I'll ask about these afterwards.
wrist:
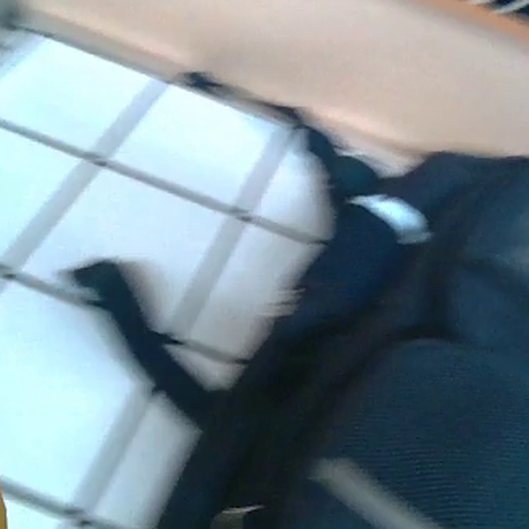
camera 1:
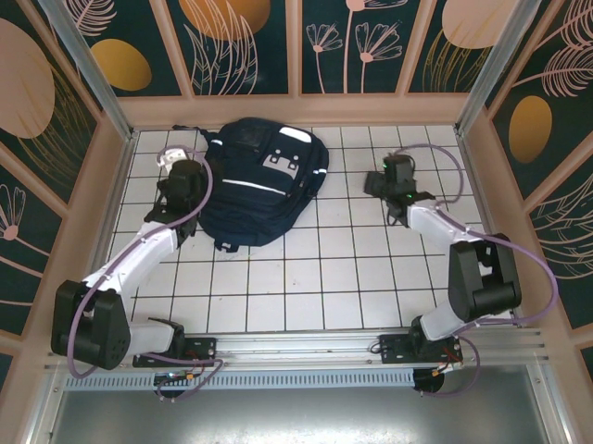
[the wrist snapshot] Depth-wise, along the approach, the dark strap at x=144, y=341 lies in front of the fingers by 21.0 cm.
